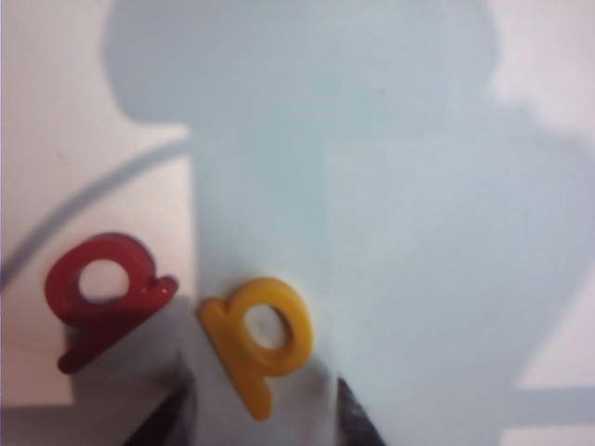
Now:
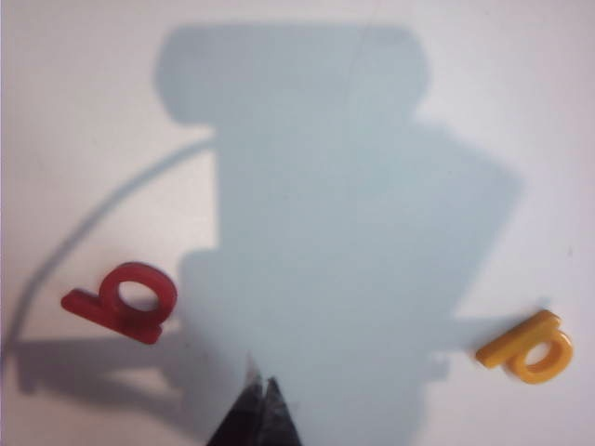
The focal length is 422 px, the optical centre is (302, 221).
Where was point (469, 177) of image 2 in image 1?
out of view
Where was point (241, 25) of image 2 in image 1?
out of view
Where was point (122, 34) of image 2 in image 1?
out of view
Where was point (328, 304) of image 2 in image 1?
[438, 256]
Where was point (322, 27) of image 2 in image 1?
out of view
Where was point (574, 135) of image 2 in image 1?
out of view
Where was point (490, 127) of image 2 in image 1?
out of view
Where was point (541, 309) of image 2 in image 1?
out of view
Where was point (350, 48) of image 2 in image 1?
out of view
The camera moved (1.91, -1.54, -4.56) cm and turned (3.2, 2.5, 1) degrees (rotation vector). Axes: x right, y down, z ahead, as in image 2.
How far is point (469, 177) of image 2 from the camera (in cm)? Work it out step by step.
Same point in image 1: out of view, so can't triangulate
Depth ≈ 14.4 cm
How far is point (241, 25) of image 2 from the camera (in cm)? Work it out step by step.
Same point in image 1: out of view, so can't triangulate
Depth ≈ 12.7 cm
